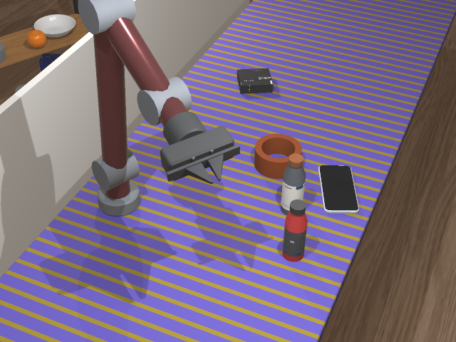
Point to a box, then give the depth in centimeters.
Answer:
(254, 80), 187.8 centimeters

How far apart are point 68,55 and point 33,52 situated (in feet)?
3.651

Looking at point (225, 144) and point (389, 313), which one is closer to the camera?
point (225, 144)

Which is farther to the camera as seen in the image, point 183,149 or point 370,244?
point 370,244

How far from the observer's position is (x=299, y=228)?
136.5 centimetres

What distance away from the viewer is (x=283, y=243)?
4.633 feet

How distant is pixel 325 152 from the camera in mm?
1694

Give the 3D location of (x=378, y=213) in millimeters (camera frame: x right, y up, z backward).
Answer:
(529, -149, -2527)

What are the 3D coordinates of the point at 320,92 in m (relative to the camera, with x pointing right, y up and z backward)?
(0.243, 0.204, -1.887)

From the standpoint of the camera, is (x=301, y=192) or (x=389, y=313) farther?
(x=389, y=313)

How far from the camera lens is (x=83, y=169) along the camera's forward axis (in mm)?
1926

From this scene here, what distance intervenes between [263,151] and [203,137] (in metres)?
0.466

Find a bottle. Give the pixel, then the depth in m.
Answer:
(295, 231), 1.370 m

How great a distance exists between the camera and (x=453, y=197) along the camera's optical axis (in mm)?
2596

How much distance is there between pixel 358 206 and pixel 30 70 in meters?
2.101

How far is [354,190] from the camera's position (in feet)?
5.175

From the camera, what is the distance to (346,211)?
60.13 inches

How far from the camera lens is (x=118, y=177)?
145.8 centimetres

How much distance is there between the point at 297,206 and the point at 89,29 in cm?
49.4
